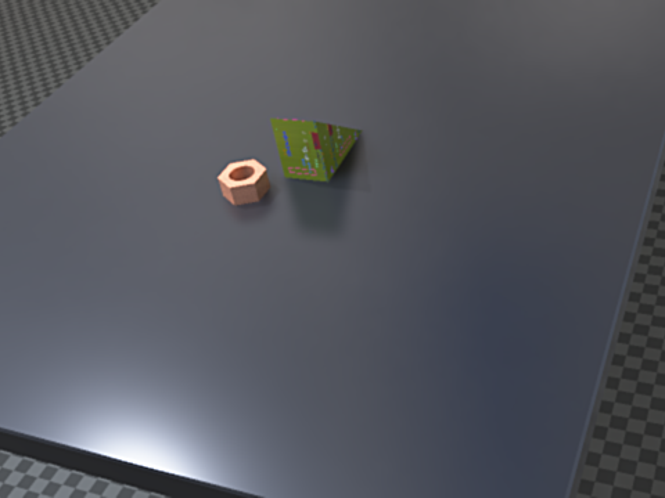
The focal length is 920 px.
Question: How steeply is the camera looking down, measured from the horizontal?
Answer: 38°

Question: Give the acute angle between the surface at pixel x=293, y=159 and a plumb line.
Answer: 0°

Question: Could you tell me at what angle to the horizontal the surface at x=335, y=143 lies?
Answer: 90°

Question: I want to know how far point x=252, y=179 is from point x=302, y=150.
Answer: 5.2 cm

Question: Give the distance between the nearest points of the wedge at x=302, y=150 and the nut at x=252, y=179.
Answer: 1.8 cm

